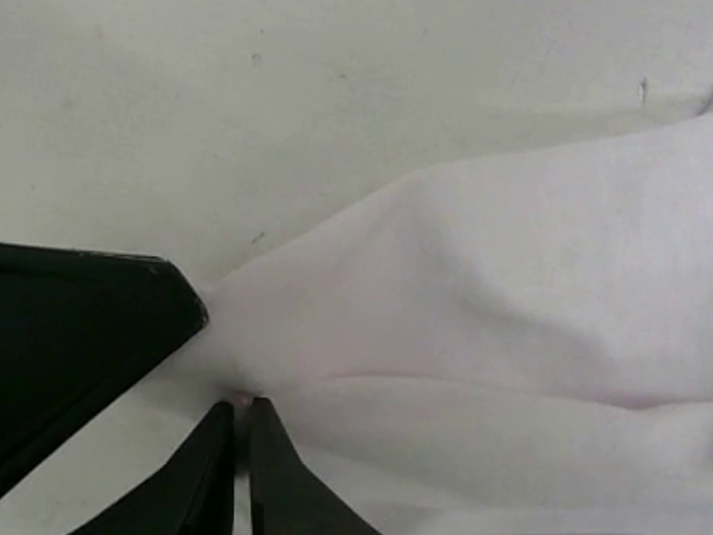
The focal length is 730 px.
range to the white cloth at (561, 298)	16.0 centimeters
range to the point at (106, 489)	18.9 centimeters
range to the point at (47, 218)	19.8 centimeters
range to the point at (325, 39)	18.3 centimeters
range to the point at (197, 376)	17.7 centimeters
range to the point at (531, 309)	16.0 centimeters
